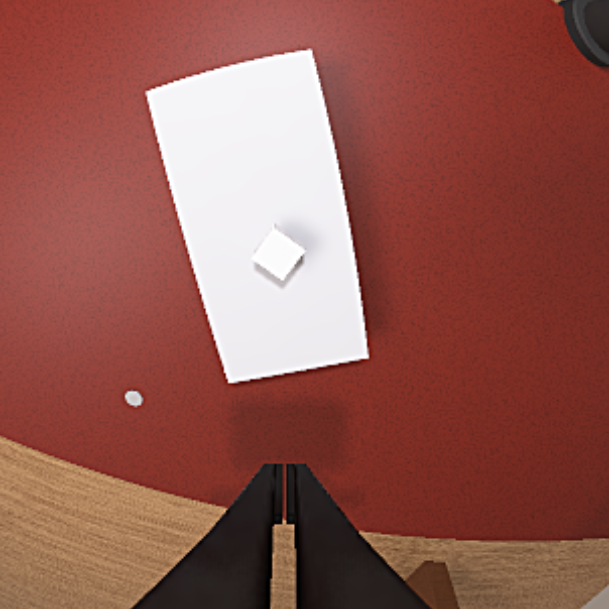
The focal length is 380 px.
I want to know how far the cube located at <279, 251> is from the camera. Answer in cm.
=> 26.7 cm
Which is nearer in depth, point <109, 489> or the box located at <249, 184>?
=> The box located at <249, 184>
Say whether point <319, 325> sits closer to the lens than point <333, 418> does.
=> Yes
By what amount is point <462, 452> deeper than point <299, 71> (cm)?
=> 19.4 cm
At what distance from the camera does point <263, 63> appear (cm)?
=> 24.5 cm
What depth does the camera see point <476, 126> at (cm)?
=> 31.2 cm
What is the true 3D distance from the box located at <249, 184> to the cube located at <279, 251> (cm)?
=> 5.8 cm
